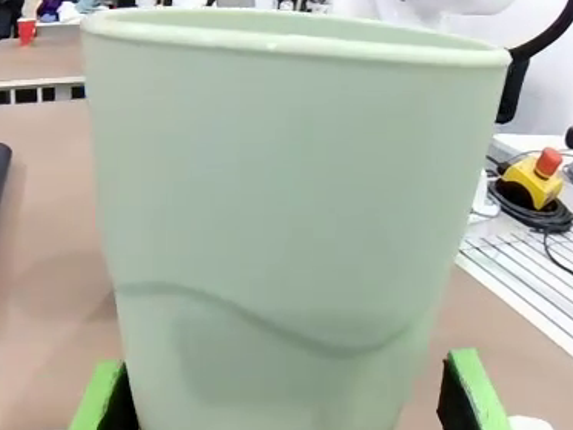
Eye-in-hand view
Checking: how far is the spot at pixel (536, 258) from my camera right now? Tell me briefly.
Estimated at 706mm.
Relative to the camera, is the spot at pixel (506, 155) nearer than the spot at pixel (65, 189)? Write 1 for yes and 0 for no.
0
Give an estimate of the distance between the spot at pixel (37, 188) and the spot at pixel (506, 155). Tell me briefly.
About 895mm.
What is the distance between the camera and the spot at pixel (539, 377)? Tell me briefly.
The depth is 257mm.
Does the spot at pixel (561, 427) lie farther from the camera than the spot at pixel (37, 188)? Write 1 for yes and 0 for no.
0
